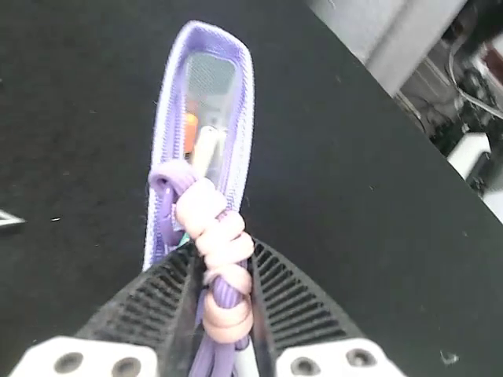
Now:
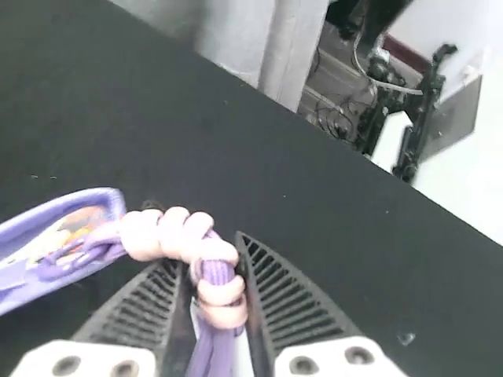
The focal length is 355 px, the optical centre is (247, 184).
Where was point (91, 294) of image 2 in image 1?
hidden
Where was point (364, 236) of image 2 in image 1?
[437, 249]
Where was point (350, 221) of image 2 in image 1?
[427, 230]
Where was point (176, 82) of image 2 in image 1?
[297, 45]
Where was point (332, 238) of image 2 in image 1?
[405, 241]
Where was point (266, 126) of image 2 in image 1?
[371, 113]
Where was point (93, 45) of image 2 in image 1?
out of view
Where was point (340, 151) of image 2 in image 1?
[438, 159]
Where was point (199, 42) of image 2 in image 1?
[319, 9]
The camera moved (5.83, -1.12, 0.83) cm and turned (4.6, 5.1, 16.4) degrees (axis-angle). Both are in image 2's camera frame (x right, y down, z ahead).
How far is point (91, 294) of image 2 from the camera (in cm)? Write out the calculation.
Same point in image 1: hidden, so can't triangulate
Estimated depth ≈ 30.7 cm
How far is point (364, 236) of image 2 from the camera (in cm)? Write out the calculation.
Same point in image 1: (437, 249)
Lens distortion: small
Without the rotation = (437, 249) rotated by (-4.6, -5.1, -16.4) degrees = (414, 224)
Disparity in x = 414 - 364 = 50 px
Pixels from centre = 414 - 247 = 167 px
Depth = (focal length * move right - pixels from centre * move ahead) / disparity = (355 * 5.83 - 167 * 0.83) / 50 = (2069.65 - 138.61) / 50 = 1931.04 / 50 = 38.6 cm
